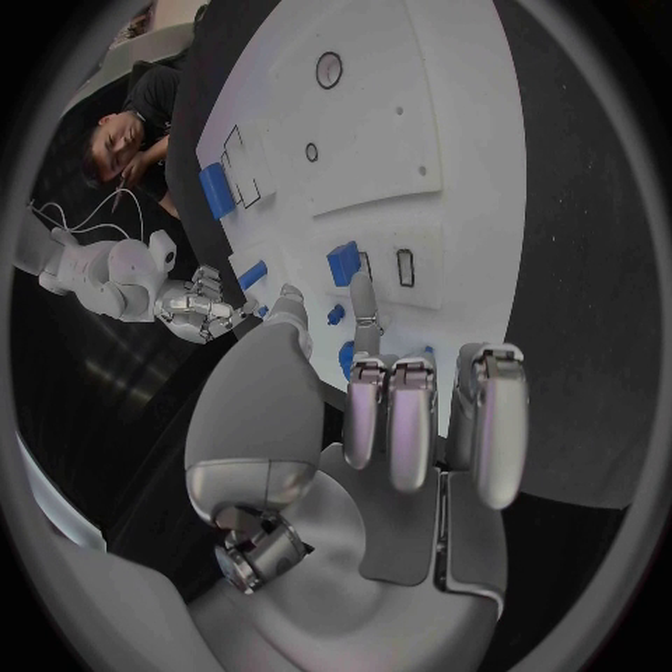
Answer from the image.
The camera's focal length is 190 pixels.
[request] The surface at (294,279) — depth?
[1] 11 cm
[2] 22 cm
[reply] 2
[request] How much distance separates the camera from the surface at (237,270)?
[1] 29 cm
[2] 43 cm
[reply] 1
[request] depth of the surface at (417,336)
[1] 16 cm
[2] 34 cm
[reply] 1
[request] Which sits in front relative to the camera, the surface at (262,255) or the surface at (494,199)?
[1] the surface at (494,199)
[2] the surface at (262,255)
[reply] 1
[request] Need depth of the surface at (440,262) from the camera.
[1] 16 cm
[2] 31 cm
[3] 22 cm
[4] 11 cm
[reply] 4
